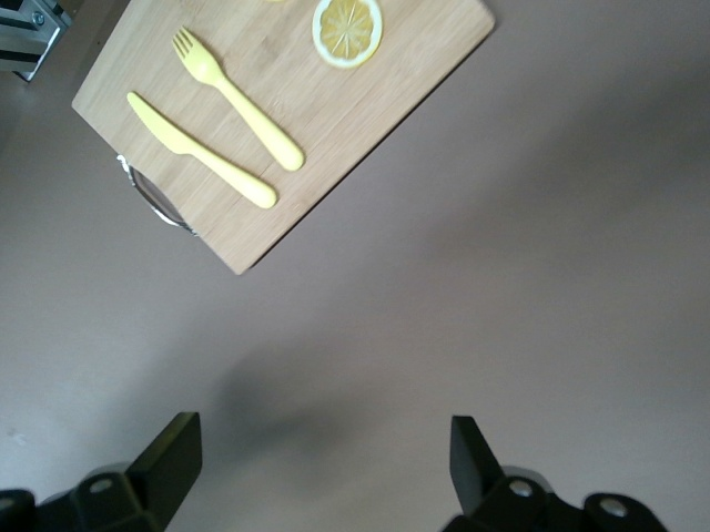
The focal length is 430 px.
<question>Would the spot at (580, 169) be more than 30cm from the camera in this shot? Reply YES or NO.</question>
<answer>YES</answer>
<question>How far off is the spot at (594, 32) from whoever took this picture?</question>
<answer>33.0cm</answer>
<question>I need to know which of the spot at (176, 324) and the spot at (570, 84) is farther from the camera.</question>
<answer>the spot at (176, 324)</answer>
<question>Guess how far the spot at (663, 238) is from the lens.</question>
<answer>36.9cm</answer>
